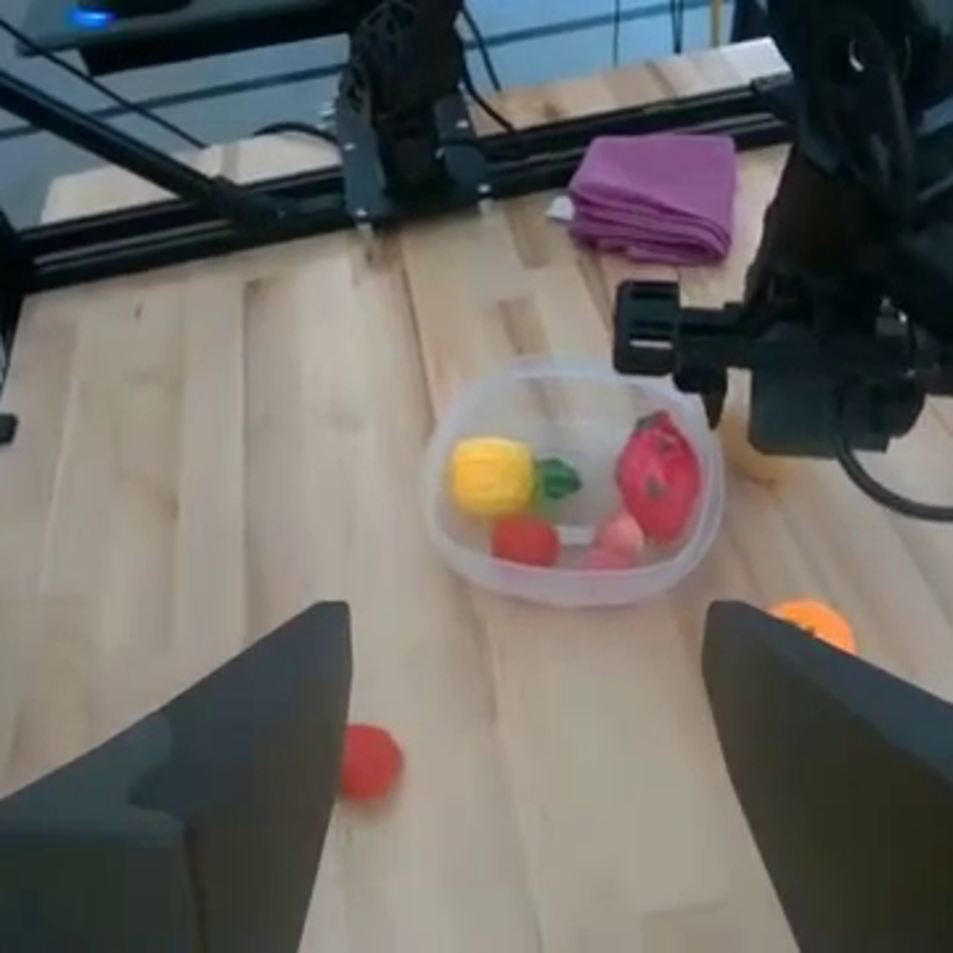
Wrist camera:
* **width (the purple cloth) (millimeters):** 127
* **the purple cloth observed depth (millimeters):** 688
